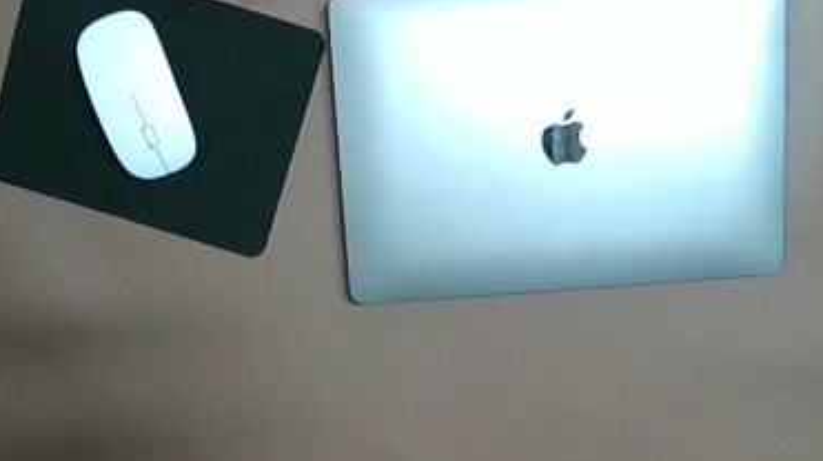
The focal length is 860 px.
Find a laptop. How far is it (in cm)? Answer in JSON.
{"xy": [546, 134], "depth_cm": 58.4}
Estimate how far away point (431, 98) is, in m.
0.58
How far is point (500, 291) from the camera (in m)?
0.60
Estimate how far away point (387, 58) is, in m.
0.58
